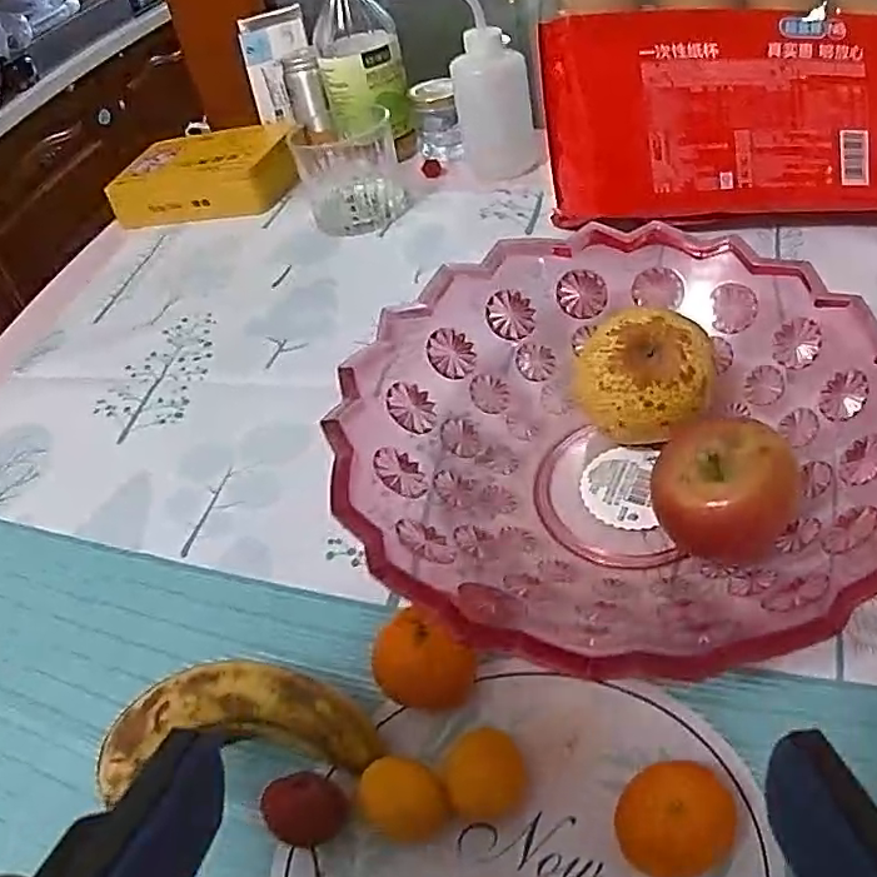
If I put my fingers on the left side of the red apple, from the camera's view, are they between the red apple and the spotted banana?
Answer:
yes
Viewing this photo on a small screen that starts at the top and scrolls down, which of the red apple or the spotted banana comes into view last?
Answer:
the spotted banana
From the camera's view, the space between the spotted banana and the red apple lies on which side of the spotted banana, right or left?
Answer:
right
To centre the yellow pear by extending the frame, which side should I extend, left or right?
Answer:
right
